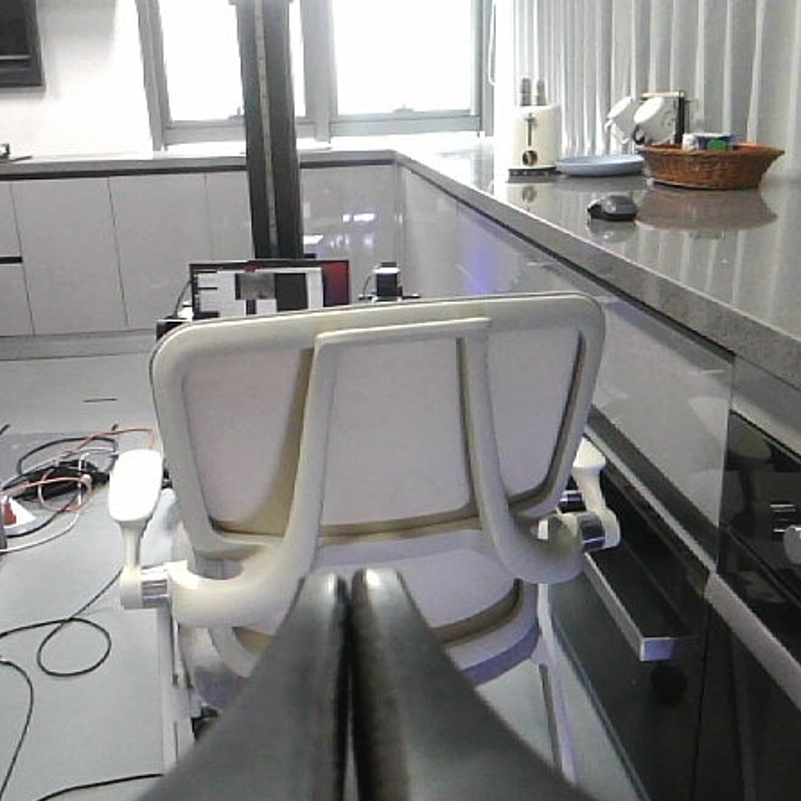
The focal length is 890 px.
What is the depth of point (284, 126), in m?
1.962
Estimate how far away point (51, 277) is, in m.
3.959
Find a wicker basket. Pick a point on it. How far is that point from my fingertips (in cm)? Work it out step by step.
Where the fingertips would meet: at (348, 613), depth ≈ 12.0 cm
Wicker basket: at (740, 166), depth ≈ 168.8 cm
Ahead = object depth - fingertip depth = 168.8 - 12.0 = 156.8 cm
Right of the fingertips ≈ 74.4 cm
Down from the fingertips ≈ -45.8 cm
Total distance = √(ahead² + right² + down²) = √(156.8² + 74.4² + (-45.8)²) = 179.5 cm
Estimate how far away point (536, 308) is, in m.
0.804
